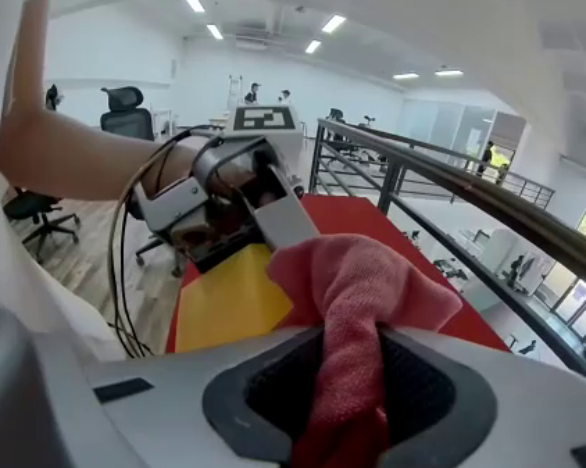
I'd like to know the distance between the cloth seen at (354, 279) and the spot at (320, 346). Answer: 1.5 inches
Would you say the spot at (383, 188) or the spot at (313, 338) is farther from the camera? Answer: the spot at (383, 188)
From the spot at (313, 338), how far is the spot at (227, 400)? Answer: 1.9 inches
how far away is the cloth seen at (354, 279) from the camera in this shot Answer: 4.1 inches
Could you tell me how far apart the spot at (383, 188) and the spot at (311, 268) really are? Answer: 36.0 inches
